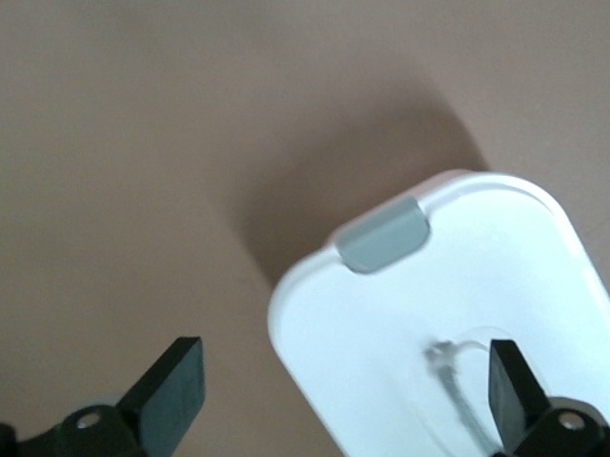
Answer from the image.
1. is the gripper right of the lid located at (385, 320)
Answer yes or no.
No
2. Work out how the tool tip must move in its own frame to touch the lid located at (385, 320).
Right: 17mm; down: 57mm; forward: 188mm
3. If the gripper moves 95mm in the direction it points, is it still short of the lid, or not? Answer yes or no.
Yes
